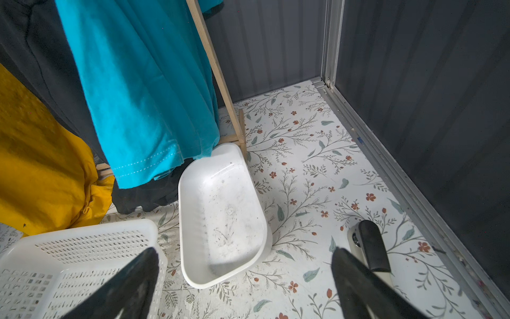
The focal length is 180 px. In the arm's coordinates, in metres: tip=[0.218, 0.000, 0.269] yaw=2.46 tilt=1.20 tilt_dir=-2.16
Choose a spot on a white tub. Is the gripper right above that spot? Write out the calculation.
White tub: pixel (193, 193)
Spot straight below the gripper: (287, 304)
Offset right in the picture ≈ -0.200 m
Offset up in the picture ≈ 0.206 m
Picture right, in the arm's axes = (cos(yaw), sin(yaw)) = (cos(2.46), sin(2.46)) = (-0.777, 0.630)
Picture up, in the arm's axes = (-sin(yaw), cos(yaw)) = (-0.630, -0.777)
Move = offset right × picture right + offset up × picture up = -0.200 × (-0.777, 0.630) + 0.206 × (-0.630, -0.777) = (0.026, -0.286) m
Target = tip + move = (0.218, 0.000) + (0.026, -0.286) = (0.244, -0.286) m
Distance to move = √(0.026² + (-0.286)²) = 0.287 m
Lined up (within 0.02 m)? 0.287 ≥ 0.02, so no
